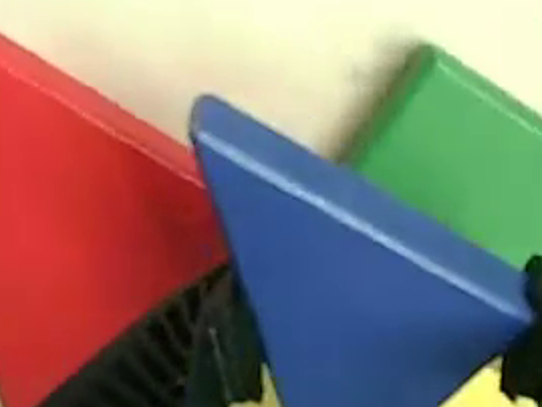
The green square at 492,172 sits 13.0 cm from the camera.
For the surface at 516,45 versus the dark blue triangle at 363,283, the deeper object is the surface at 516,45.
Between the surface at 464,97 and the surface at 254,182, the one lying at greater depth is the surface at 464,97.
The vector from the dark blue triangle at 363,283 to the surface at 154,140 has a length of 4.2 cm.
